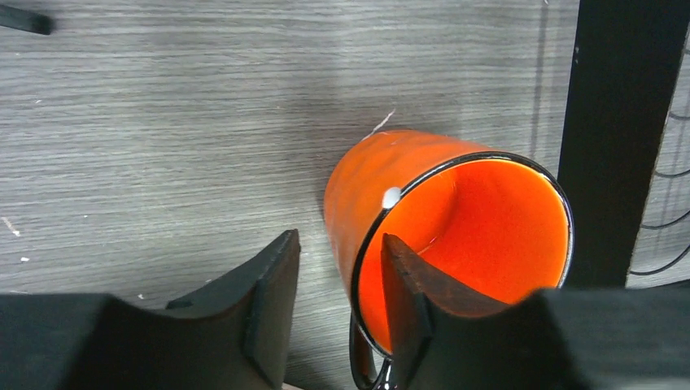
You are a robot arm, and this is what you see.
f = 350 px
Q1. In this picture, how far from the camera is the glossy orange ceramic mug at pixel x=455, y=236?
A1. roughly 19.5 centimeters

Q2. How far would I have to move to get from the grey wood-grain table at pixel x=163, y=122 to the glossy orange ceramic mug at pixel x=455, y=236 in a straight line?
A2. roughly 16.1 centimeters

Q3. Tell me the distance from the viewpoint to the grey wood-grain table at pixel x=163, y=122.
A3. roughly 16.7 centimeters

